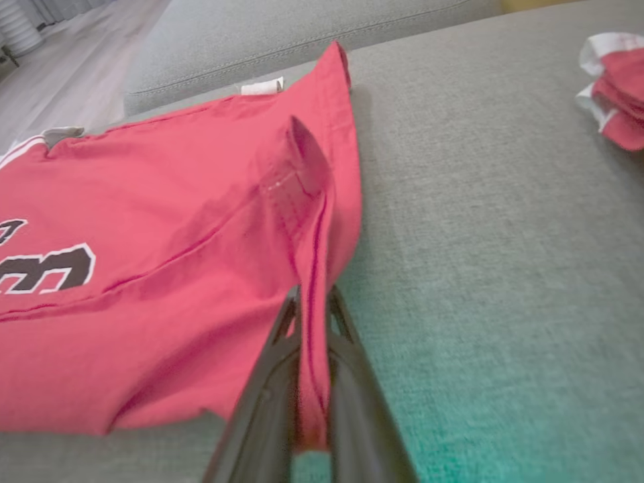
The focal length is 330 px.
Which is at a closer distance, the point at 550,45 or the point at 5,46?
the point at 550,45

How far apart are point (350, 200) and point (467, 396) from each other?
8.3 centimetres

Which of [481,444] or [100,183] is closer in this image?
[481,444]

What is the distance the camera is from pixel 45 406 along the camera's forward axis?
109mm

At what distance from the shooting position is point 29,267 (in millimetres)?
170

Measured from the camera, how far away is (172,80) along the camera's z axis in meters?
0.459

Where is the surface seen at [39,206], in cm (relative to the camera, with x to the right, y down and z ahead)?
(-18.7, -2.4, 20.9)

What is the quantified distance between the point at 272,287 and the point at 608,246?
0.422 feet

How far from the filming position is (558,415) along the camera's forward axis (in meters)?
0.097

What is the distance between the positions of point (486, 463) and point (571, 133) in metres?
0.160

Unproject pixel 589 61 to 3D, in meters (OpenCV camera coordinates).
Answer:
(0.129, -0.087, 0.165)

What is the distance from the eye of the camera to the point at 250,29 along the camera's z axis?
45.9cm

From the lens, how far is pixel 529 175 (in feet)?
0.510

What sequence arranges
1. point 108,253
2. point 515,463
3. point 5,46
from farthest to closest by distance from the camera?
point 5,46 > point 108,253 > point 515,463

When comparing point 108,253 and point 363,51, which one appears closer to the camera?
point 108,253

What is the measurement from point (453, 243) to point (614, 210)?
0.217ft

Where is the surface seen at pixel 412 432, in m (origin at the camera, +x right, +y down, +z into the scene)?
(0.029, 0.060, 0.100)

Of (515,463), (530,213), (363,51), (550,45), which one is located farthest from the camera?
(363,51)

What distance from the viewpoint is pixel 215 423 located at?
0.110 m

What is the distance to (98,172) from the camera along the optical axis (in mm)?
220

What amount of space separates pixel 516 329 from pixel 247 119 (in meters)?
0.200

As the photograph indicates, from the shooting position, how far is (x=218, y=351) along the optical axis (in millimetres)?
116

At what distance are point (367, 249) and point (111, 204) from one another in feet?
0.508
